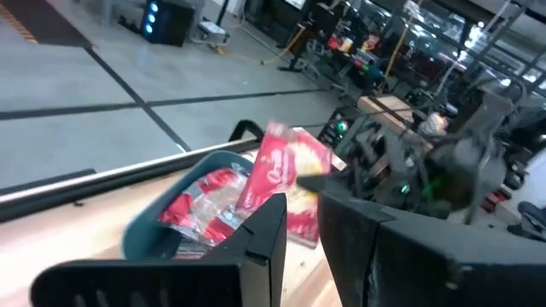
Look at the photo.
1. So how far away from us is the surface at (x=252, y=141) in this picture?
81.5 cm
2. Depth to the surface at (x=312, y=76), please.
571.9 cm
3. Check whether the distance from the camera to the surface at (x=74, y=45) is below 100 cm. True or false?
false
